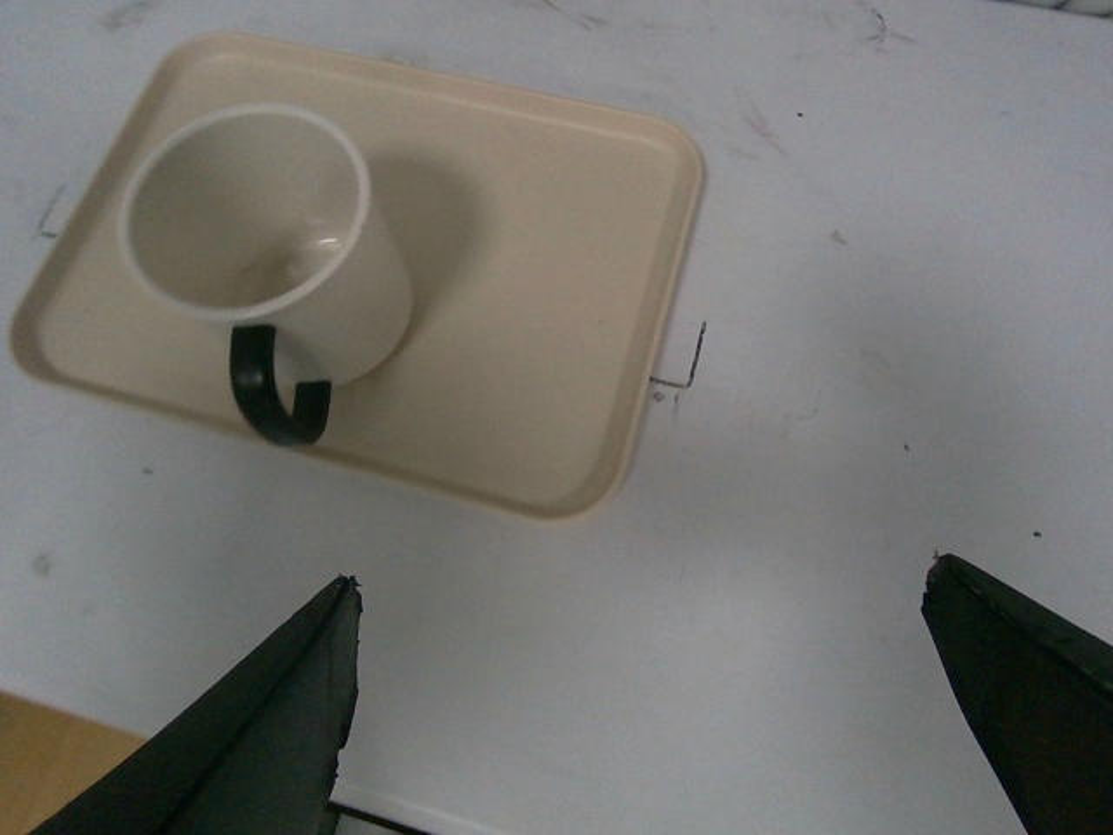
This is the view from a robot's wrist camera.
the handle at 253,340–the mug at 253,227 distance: 0.089 metres
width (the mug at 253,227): 0.080 metres
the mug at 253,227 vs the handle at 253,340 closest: The handle
